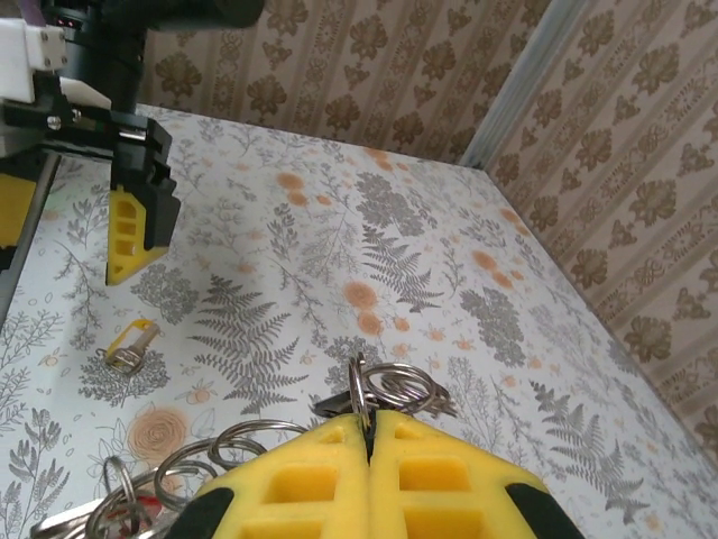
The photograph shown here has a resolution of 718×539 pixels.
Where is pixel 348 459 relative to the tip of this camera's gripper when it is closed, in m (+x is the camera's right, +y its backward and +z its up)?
(-0.003, 0.023, 0.005)

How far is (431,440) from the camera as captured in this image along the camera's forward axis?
2.97 inches

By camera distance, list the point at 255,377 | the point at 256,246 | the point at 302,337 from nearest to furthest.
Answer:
the point at 255,377
the point at 302,337
the point at 256,246

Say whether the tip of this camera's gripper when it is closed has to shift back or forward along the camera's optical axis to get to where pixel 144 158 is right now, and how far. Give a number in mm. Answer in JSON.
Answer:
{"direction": "forward", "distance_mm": 146}

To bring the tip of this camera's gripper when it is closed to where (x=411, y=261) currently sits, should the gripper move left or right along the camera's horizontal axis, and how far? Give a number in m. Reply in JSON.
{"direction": "right", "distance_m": 0.064}

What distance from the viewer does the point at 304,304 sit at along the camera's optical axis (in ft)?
1.519

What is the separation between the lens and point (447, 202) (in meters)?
0.740

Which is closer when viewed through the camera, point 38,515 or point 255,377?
point 38,515

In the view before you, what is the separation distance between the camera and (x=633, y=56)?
26.34 inches

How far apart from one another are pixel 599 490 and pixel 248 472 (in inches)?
18.71

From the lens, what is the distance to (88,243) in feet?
1.382

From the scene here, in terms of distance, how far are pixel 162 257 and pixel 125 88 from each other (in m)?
0.218

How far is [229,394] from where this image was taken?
0.362 meters

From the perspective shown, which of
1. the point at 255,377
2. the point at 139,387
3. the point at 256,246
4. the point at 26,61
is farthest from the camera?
the point at 256,246

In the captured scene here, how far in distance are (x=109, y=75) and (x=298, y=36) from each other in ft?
1.728

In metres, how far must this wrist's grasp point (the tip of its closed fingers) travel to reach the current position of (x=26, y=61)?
0.200

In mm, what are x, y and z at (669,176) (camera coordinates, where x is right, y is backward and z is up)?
(431, -608, 130)

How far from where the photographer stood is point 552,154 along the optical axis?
795 millimetres

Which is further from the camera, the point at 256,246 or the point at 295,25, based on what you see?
the point at 295,25

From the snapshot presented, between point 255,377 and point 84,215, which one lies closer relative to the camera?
point 255,377

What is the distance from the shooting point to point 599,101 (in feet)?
2.346

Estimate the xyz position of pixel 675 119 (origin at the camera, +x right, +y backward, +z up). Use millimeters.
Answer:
(439, -606, 209)

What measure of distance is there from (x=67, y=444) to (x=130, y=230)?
160 mm

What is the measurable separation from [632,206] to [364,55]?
495mm

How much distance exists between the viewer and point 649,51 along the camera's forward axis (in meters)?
0.648

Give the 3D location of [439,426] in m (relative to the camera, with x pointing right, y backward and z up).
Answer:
(0.073, -0.413, -0.148)

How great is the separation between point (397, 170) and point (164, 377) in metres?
0.534
